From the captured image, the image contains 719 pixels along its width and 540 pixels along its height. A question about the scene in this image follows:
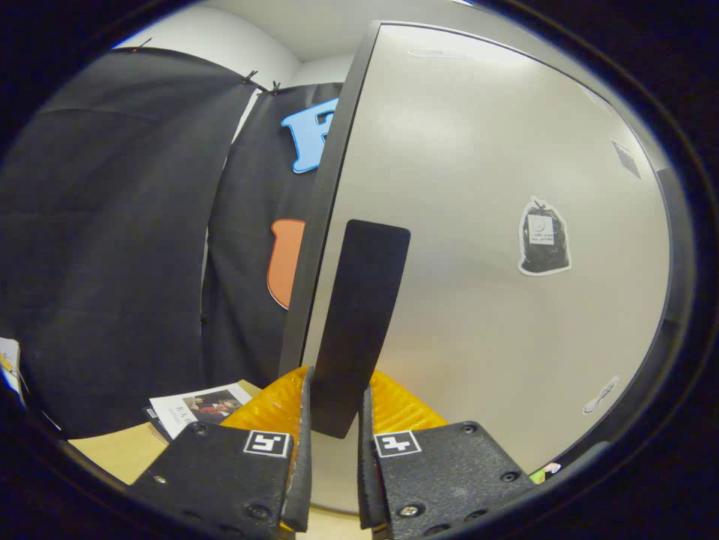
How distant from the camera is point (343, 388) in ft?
0.369

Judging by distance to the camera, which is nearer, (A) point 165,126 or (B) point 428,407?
(B) point 428,407

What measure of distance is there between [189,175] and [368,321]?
0.845 metres

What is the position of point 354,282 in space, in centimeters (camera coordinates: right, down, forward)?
(-0.2, 0.6, 10.9)

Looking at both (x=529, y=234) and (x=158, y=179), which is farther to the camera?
(x=158, y=179)

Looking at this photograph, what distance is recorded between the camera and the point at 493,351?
0.128 m

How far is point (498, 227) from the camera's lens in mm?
126

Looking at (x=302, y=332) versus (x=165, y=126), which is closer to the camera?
(x=302, y=332)

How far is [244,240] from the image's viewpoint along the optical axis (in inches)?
29.16

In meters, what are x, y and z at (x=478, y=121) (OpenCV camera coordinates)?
(0.088, -0.117, 0.122)

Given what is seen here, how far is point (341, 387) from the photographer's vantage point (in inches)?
4.43

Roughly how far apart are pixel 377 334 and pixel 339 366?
1.11 inches

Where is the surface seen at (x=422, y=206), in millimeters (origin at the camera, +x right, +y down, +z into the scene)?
(38, -43, 137)

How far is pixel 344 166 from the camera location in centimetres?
14.9

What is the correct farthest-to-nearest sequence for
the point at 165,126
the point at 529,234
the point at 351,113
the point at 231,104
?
1. the point at 231,104
2. the point at 165,126
3. the point at 351,113
4. the point at 529,234

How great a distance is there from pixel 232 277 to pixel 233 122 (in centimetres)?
70.2

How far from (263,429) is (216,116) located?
1.025 metres

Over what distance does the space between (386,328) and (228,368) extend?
95.9cm

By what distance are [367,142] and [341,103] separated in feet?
0.183

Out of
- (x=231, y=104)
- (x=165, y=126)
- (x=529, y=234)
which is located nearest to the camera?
(x=529, y=234)

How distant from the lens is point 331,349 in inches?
4.42

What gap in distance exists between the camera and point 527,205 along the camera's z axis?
0.391 feet

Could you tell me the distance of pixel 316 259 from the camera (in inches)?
6.11
